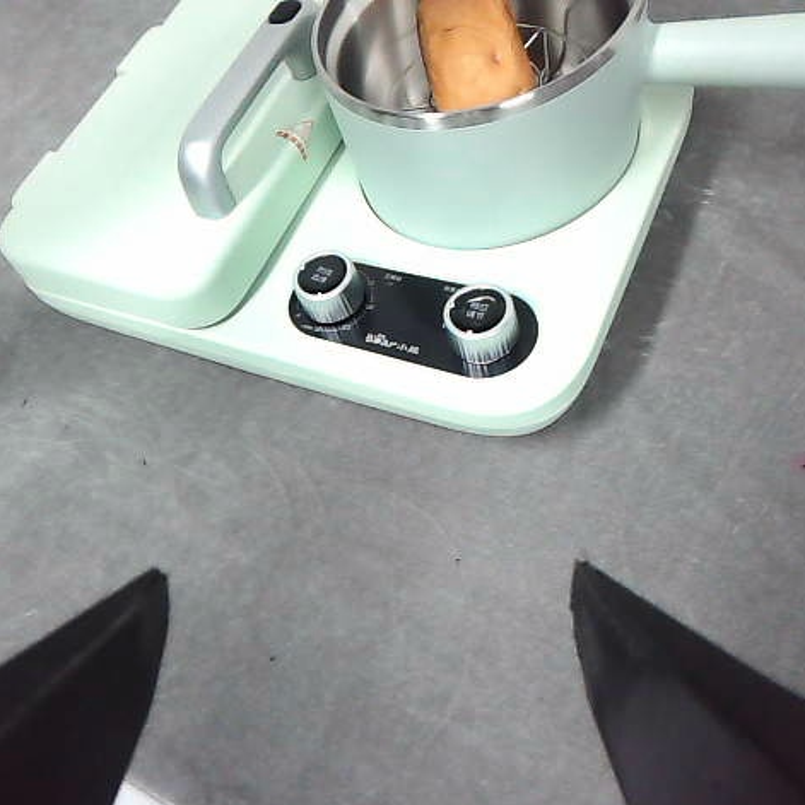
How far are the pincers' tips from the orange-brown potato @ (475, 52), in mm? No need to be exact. From the fingertips, the distance to the orange-brown potato @ (475, 52) comes to 309 millimeters.
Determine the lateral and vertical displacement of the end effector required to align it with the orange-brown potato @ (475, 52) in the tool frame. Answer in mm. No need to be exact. In the tool frame, pointing the fingers straight at the orange-brown potato @ (475, 52) calls for a shift of 51 millimeters right and 96 millimeters up.
